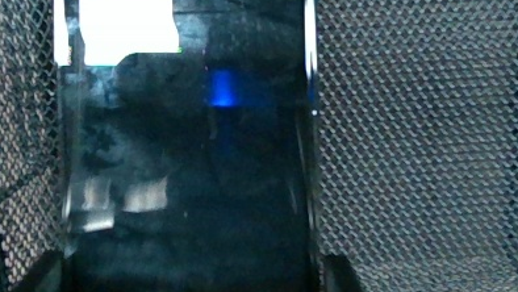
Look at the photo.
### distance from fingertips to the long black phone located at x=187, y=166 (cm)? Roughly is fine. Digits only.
4

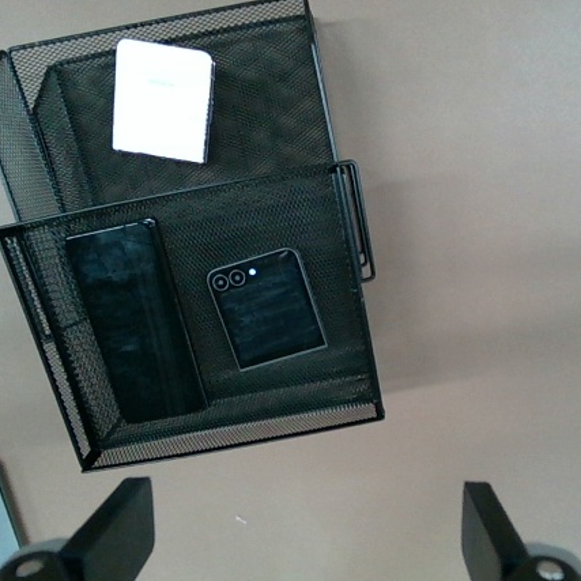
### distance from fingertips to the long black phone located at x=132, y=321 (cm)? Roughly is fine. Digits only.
29

